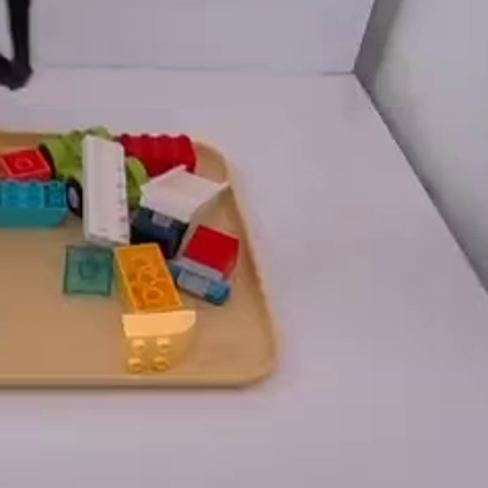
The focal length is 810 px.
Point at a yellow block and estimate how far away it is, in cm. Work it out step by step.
Position in the image: (161, 336)
Endpoints: (126, 344), (189, 339)
Size in the image = √((189 − 126)² + (344 − 339)²) = 63 px
Real size ≈ 4.1 cm
Distance from the camera = focal length × real size ÷ size in the image = 810 × 4.1 ÷ 63 = 52.7 cm
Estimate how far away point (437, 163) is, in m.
0.733
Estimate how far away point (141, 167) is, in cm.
62.4
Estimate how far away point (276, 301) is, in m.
0.583
